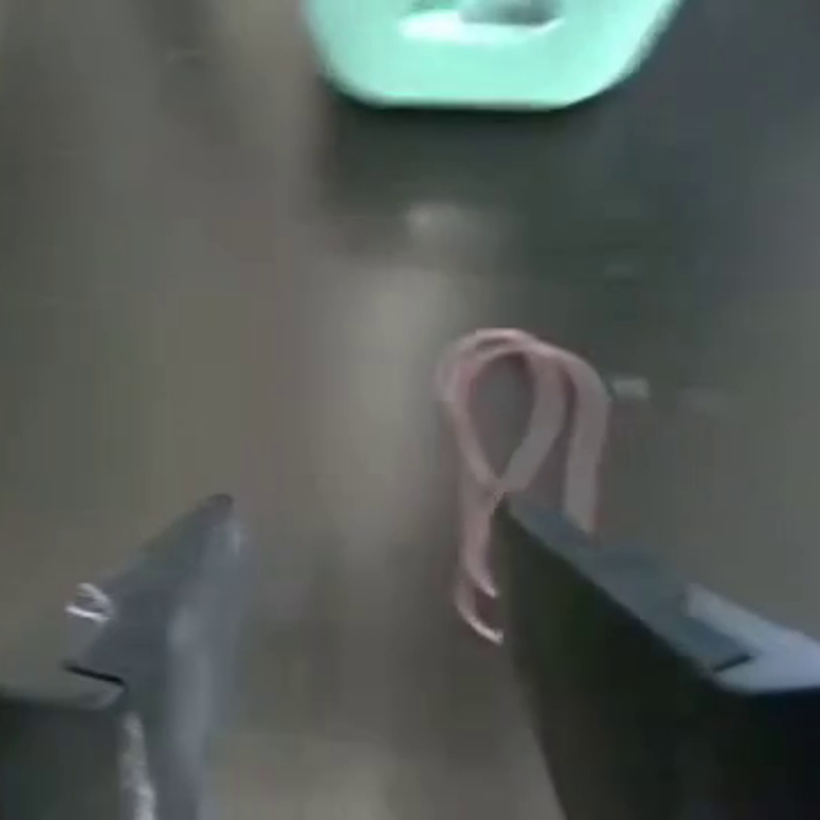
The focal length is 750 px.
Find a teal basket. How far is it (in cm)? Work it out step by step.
Location: (436, 53)
Edge pixels: (322, 54), (643, 54)
Apparent size = 643 − 322 = 321 px
Physical size ≈ 8.0 cm
Depth = focal length × physical size / apparent size = 750 × 8.0 / 321 = 18.7 cm
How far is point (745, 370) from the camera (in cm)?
18.0
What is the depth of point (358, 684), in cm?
17.3
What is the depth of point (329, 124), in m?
0.217
